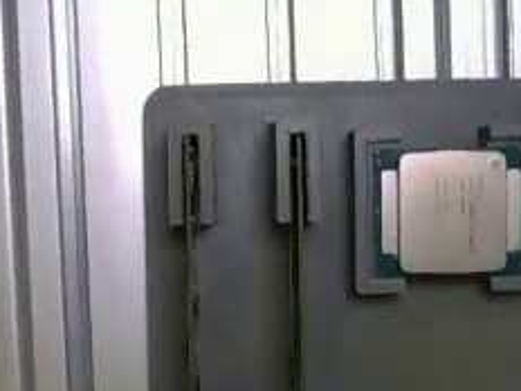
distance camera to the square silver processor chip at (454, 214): 30.4 centimeters.
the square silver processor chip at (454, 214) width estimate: 3.8 centimeters.
